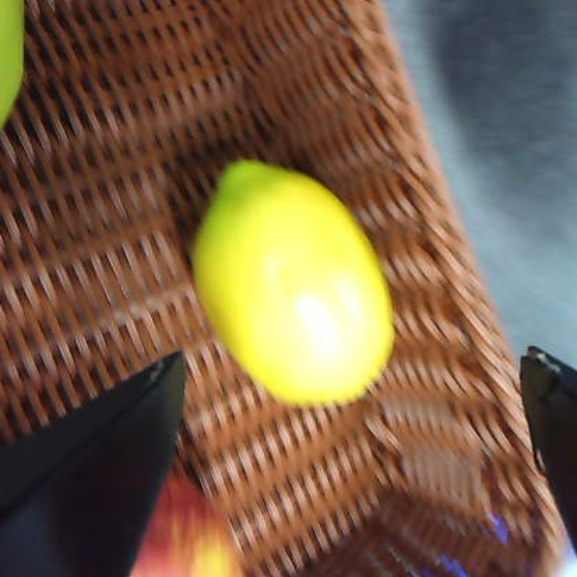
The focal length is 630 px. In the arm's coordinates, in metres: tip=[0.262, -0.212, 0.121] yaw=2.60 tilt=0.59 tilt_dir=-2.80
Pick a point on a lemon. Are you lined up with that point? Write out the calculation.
Lemon: at (292, 285)
Going straight down, the gripper lands at: (282, 351)
Error right in the picture ~ 0.002 m
Error up in the picture ~ 0.019 m
Picture right, in the arm's axes = (cos(yaw), sin(yaw)) = (cos(2.60), sin(2.60)) = (-0.857, 0.516)
Picture up, in the arm's axes = (-sin(yaw), cos(yaw)) = (-0.516, -0.857)
Move = error right * picture right + error up * picture up = 0.002 * (-0.857, 0.516) + 0.019 * (-0.516, -0.857) = (-0.012, -0.015) m
Target = tip + move = (0.262, -0.212) + (-0.012, -0.015) = (0.250, -0.227) m
Length of the move = sqrt((-0.012)**2 + (-0.015)**2) = 0.019 m
Lined up (within 0.02 m)? 0.019 < 0.02, so yes
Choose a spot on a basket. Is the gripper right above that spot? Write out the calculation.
Basket: at (109, 186)
Going straight down, the gripper lands at: (282, 351)
Error right in the picture ~ -0.046 m
Error up in the picture ~ 0.053 m
Picture right, in the arm's axes = (cos(yaw), sin(yaw)) = (cos(2.60), sin(2.60)) = (-0.857, 0.516)
Picture up, in the arm's axes = (-sin(yaw), cos(yaw)) = (-0.516, -0.857)
Move = error right * picture right + error up * picture up = -0.046 * (-0.857, 0.516) + 0.053 * (-0.516, -0.857) = (0.012, -0.069) m
Target = tip + move = (0.262, -0.212) + (0.012, -0.069) = (0.274, -0.281) m
Length of the move = sqrt(0.012**2 + (-0.069)**2) = 0.070 m
Lined up (within 0.02 m)? 0.070 >= 0.02, so no
